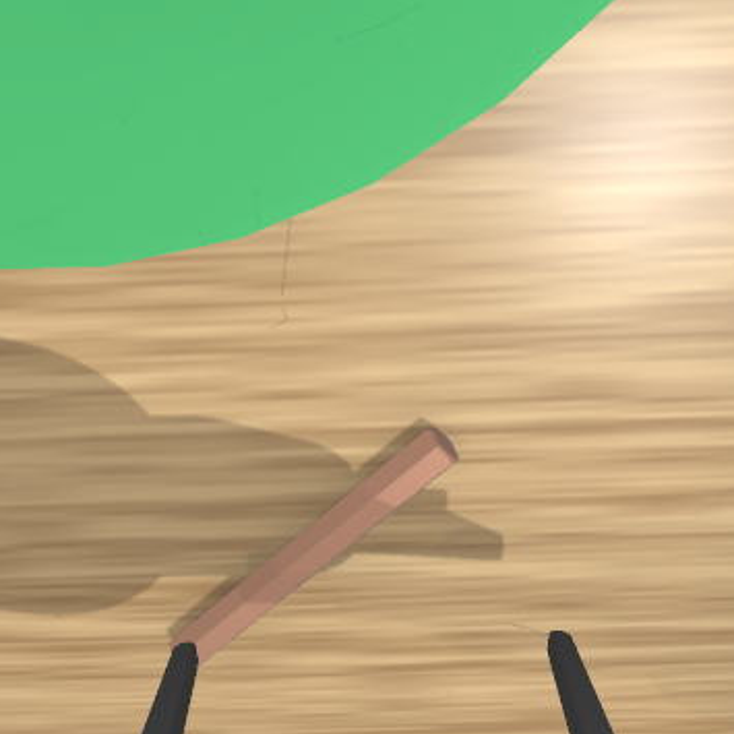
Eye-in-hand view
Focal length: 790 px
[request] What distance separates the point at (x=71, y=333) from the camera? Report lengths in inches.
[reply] 6.0 in
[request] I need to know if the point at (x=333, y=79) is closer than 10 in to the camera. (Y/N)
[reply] Y
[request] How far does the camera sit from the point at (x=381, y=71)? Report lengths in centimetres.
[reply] 11.7 cm
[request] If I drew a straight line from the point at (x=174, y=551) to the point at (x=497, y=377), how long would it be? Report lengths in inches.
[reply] 3.2 in
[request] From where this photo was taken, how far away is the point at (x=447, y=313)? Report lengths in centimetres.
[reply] 15.0 cm
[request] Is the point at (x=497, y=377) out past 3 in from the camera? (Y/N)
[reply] Y
